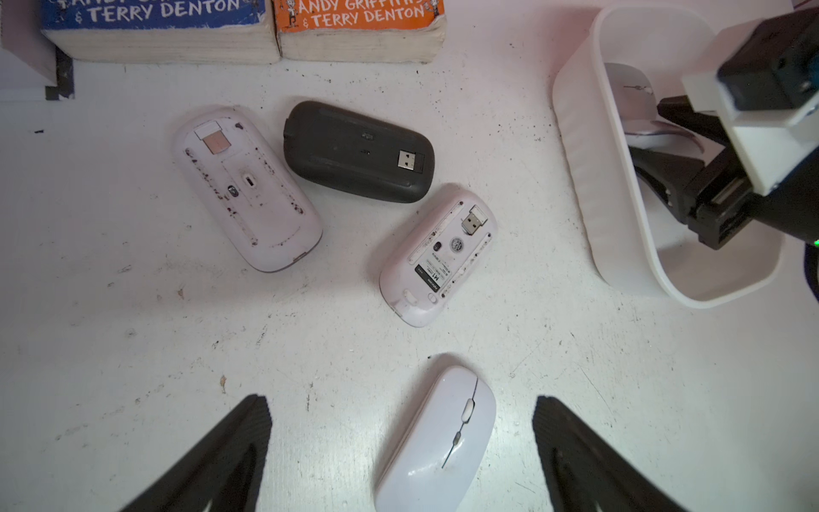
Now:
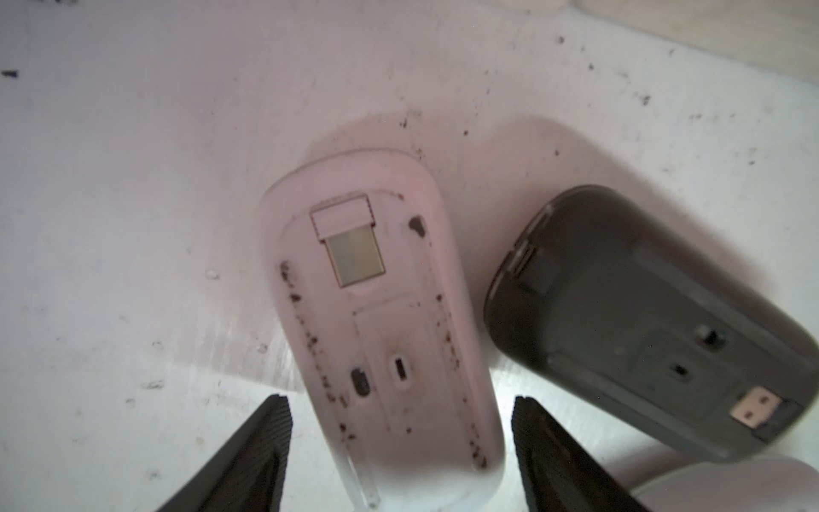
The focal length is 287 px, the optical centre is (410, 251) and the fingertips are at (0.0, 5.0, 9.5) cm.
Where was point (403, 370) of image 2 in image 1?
[250, 181]
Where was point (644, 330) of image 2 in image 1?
[340, 138]
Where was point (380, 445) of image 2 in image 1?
[249, 213]
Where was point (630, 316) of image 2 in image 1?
[332, 134]
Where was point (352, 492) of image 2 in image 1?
[242, 239]
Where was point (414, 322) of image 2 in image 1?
[249, 160]
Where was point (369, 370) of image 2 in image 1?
[235, 183]
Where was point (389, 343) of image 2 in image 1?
[240, 170]
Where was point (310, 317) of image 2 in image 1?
[202, 167]
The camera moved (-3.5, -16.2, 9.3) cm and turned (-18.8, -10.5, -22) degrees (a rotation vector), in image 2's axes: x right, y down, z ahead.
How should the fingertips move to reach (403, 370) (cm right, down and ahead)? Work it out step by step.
Match in image 1: (250, 181)
Lens distortion: small
With the camera's turn undone = (250, 181) rotated by (18.8, 10.5, 22) degrees = (350, 26)
Disparity in y = 26 - 370 = -344 px
Pixels from centre = 26 - 251 = -225 px
Depth = (focal length · move down - pixels from centre · move ahead) / disparity = (287 · (-16.2) - (-225) · 9.3) / (-344) = (-4649.4 - (-2092.5)) / (-344) = -2556.9 / (-344) = 7.4 cm
Right of the camera ≈ -0.2 cm
Down from the camera ≈ 2.9 cm
Offset = (right, down, depth) - fingertips = (-0.2, 2.9, 7.4) - (0.0, 5.0, 9.5) = (-0.2, -2.1, -2.1) cm
Between the fingers? no
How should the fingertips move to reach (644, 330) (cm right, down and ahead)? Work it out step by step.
Match in image 1: (340, 138)
Lens distortion: small, but non-square pixels can throw off triangulation
Estimated depth ≈ 7.7 cm
Right of the camera = (x - centre x) · depth / focal length = (644 - 410) · 7.7 / 287 = 6.3 cm
Down from the camera = (y - centre y) · depth / focal length = (330 - 251) · 7.7 / 287 = 2.1 cm
Offset = (right, down, depth) - fingertips = (6.3, 2.1, 7.7) - (0.0, 5.0, 9.5) = (6.3, -2.9, -1.8) cm
Between the fingers? no
